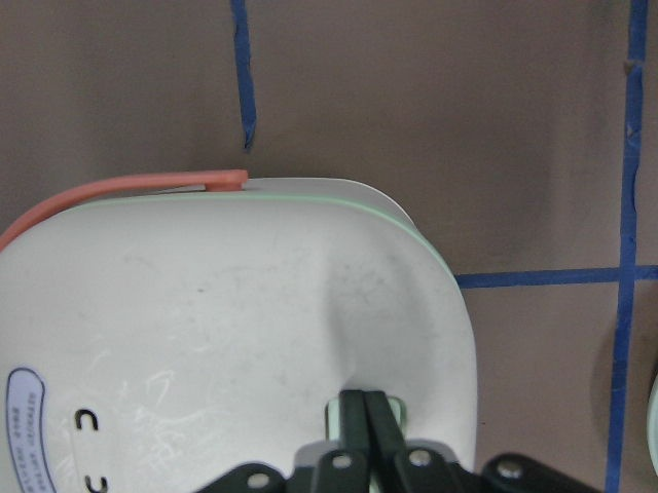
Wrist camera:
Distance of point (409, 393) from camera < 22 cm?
Yes.
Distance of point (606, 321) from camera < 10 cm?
No.
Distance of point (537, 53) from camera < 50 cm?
Yes.
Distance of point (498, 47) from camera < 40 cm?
Yes.
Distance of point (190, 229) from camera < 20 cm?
Yes.
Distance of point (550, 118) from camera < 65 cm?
Yes.
